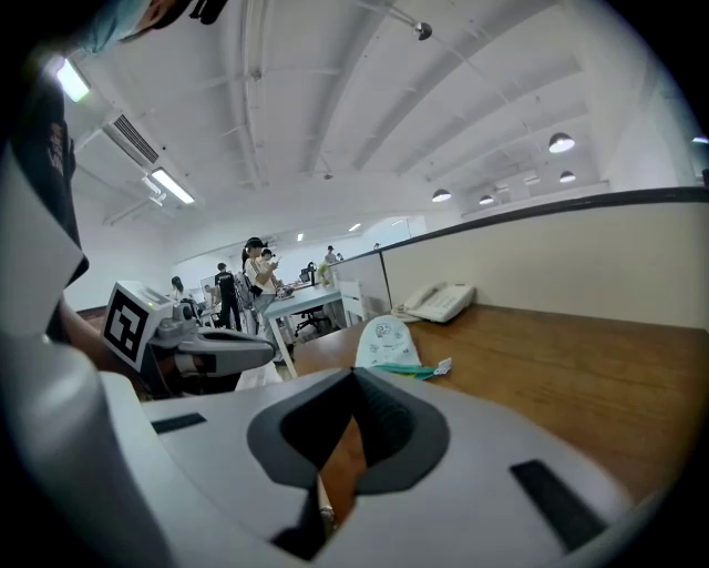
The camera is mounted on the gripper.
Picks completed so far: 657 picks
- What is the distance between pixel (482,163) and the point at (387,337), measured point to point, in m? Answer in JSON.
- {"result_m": 5.81}
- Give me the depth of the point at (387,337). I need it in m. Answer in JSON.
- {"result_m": 0.37}
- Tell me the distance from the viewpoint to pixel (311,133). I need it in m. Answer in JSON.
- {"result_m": 2.37}
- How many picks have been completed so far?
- So far, 657 picks have been completed.
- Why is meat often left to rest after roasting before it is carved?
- Resting helps the meat hold on to its juices when it is cut.
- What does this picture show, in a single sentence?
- It shows a gripper held near a wooden desk with a white phone, in a white office-like room where people are standing in the background.
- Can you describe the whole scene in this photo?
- A wide fisheye view looks past a gray and black gripper toward a brown wooden desk with a white telephone and a pale, rounded item with a green edge on it. A second gripper with a black-and-white square marker is on the left. Several people stand in the background of a bright white room with hanging lamps.
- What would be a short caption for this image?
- Gripper's view of an office desk
